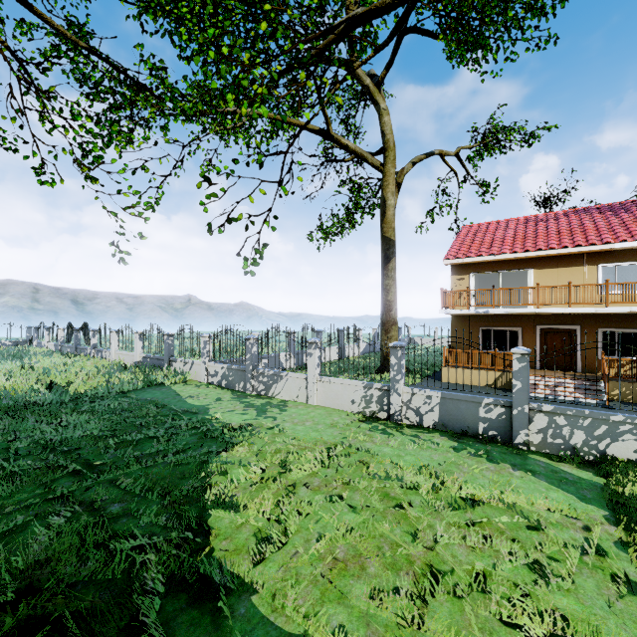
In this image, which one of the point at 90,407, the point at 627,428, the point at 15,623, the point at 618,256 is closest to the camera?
the point at 15,623

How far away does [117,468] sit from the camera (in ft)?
20.9

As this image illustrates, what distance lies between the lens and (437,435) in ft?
27.5

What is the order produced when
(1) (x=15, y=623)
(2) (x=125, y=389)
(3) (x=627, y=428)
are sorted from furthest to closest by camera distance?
(2) (x=125, y=389) > (3) (x=627, y=428) > (1) (x=15, y=623)

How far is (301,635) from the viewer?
9.85ft

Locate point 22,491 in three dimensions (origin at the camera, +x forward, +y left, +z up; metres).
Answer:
(5.48, 5.10, -2.97)

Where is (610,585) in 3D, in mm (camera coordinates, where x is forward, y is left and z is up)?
(3443, -3158, -2889)

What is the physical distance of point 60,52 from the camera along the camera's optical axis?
9656 millimetres

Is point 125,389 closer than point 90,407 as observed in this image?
No

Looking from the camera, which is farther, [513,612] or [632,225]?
[632,225]

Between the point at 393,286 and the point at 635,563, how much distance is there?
1547 cm

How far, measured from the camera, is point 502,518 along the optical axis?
4715mm

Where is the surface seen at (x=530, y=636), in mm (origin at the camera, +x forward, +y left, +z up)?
(3002, -2003, -2997)

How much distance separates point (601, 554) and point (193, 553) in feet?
17.0

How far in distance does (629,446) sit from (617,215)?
50.6 feet

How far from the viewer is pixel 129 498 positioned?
5301 millimetres

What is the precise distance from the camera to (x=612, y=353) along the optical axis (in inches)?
575

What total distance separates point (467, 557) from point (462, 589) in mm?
549

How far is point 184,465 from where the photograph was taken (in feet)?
21.3

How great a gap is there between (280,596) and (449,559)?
211 centimetres

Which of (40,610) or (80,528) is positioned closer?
(40,610)

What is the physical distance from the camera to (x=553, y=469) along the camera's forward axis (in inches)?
255

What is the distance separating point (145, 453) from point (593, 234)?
792 inches
